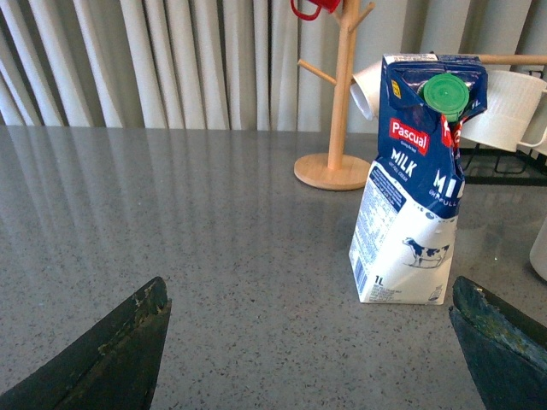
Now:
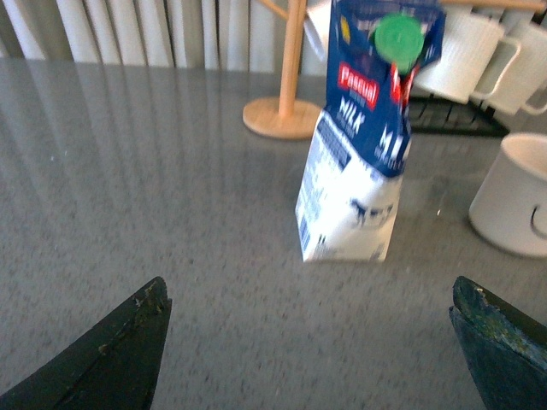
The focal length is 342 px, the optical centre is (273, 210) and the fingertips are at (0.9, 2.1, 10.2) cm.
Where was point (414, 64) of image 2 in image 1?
[462, 115]
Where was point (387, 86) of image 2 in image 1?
[438, 134]
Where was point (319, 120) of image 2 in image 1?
[371, 169]
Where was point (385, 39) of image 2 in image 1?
[433, 95]
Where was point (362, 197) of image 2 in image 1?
[418, 237]
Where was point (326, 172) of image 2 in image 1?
[380, 215]
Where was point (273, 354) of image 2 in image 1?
[336, 393]
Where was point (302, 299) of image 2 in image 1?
[362, 339]
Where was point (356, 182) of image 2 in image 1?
[412, 222]
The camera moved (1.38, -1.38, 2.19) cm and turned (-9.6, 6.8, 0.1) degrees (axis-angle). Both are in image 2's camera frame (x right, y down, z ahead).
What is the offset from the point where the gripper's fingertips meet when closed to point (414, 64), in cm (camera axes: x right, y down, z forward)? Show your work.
Match in image 1: (462, 115)
Lens distortion: small
Corrected for the turn = (462, 115) rotated by (9.6, -6.8, -0.1) degrees = (421, 57)
Parallax in x = 421 - 414 = 7 px, too small to triangulate
Depth by eye ≈ 19.3 cm
Right of the camera ≈ 8.1 cm
Down from the camera ≈ -8.3 cm
Offset = (right, down, depth) - fingertips = (8.1, -8.3, 19.3) - (0.9, 2.1, 10.2) = (7.2, -10.4, 9.1) cm
Between the fingers? no
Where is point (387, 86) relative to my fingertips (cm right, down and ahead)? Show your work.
Match in image 1: (438, 134)
Lens distortion: small
Corrected for the turn = (438, 134) rotated by (9.6, -6.8, -0.1) degrees = (397, 76)
Parallax in x = 397 - 387 = 10 px
Pixels from centre = 397 - 273 = 124 px
Depth = (focal length * move right - pixels from centre * move ahead) / parallax = (342 * 1.38 - 124 * 2.19) / 10 = (471.96 - 271.56) / 10 = 200.4 / 10 = 20.0 cm
Right of the camera = (x - centre x) * depth / focal length = (387 - 273) * 20.0 / 342 = 6.7 cm
Down from the camera = (y - centre y) * depth / focal length = (86 - 210) * 20.0 / 342 = -7.3 cm
Offset = (right, down, depth) - fingertips = (6.7, -7.3, 20.0) - (0.9, 2.1, 10.2) = (5.8, -9.4, 9.8) cm
Between the fingers? no
